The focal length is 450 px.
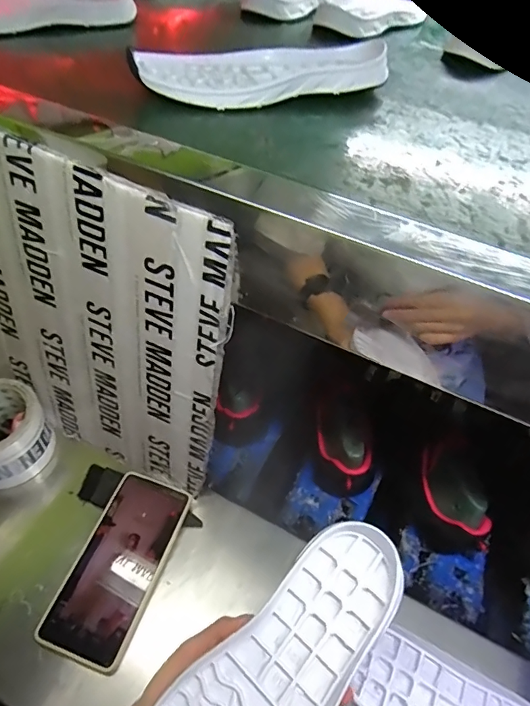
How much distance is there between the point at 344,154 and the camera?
0.35 meters

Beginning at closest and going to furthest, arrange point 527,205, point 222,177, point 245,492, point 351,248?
point 222,177 < point 527,205 < point 245,492 < point 351,248

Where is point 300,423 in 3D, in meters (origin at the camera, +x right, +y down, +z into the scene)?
(0.049, 0.096, 0.615)

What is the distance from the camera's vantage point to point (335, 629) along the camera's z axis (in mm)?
325

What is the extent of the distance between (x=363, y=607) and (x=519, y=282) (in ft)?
0.83

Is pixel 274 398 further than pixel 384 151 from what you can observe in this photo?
Yes

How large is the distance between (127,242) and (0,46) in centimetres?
32.5

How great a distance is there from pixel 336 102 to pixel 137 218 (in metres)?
0.24

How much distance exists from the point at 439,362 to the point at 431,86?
39.3cm

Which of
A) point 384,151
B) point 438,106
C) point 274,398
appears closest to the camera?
point 384,151

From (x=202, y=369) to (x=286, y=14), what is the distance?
0.53 meters

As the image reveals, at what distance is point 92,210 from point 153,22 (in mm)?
520

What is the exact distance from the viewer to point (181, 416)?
0.42m

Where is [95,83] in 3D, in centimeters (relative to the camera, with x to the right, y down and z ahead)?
(-19.7, -31.4, 51.9)

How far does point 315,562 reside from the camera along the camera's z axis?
0.35 m

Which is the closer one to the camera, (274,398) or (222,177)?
(222,177)

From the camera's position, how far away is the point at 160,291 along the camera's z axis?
1.113ft

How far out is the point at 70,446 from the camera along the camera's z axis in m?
0.54

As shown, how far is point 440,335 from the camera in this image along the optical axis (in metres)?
0.54

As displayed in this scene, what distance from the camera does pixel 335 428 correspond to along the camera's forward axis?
52.6cm

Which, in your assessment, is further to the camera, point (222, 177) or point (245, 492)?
point (245, 492)

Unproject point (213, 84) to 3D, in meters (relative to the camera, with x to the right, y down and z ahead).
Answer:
(-0.047, -0.245, 0.408)

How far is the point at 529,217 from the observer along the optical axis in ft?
1.01
